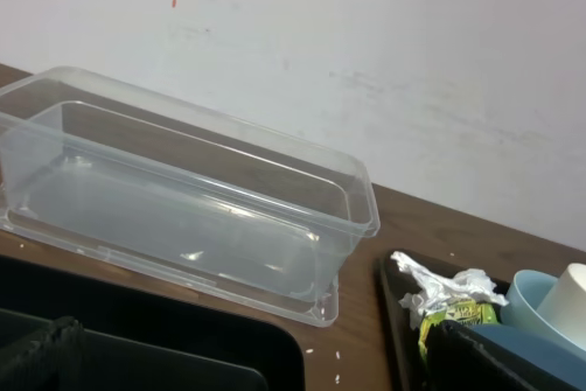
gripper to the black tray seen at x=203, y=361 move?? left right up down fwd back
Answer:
left 0.037 m, down 0.143 m, forward 0.121 m
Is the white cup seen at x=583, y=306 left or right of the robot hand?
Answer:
right
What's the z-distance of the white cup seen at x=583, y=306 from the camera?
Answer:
~0.333 m
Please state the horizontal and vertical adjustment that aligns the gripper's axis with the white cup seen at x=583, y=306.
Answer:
right 0.290 m, down 0.154 m
